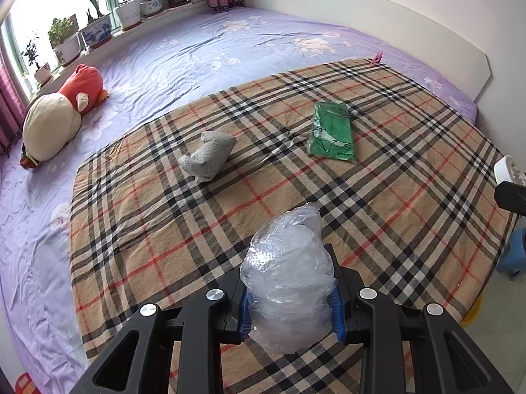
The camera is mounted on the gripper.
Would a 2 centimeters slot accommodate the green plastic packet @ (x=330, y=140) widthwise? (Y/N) N
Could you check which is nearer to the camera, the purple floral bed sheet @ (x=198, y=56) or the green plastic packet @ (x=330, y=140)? the green plastic packet
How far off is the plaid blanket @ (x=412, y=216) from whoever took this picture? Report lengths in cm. about 18.0 centimeters
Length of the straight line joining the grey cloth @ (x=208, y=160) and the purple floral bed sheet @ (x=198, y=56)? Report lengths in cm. about 101.1 centimeters
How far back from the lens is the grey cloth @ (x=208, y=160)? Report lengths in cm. about 18.2 centimeters
